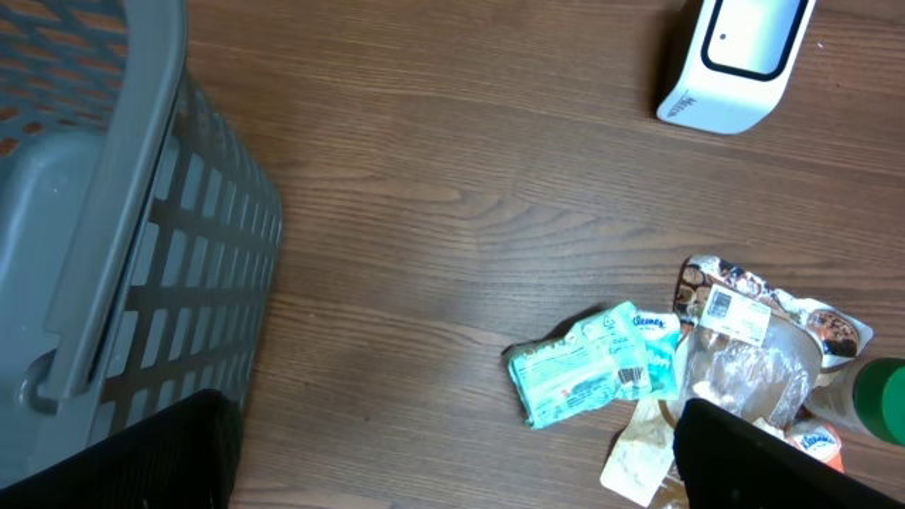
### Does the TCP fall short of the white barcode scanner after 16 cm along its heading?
yep

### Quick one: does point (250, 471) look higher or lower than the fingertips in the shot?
lower

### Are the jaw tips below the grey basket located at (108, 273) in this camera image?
yep

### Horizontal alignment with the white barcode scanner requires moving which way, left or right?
right

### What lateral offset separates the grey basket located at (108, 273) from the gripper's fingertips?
left: 10.9 cm

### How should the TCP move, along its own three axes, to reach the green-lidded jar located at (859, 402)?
right: 31.6 cm, down: 18.7 cm, forward: 19.9 cm

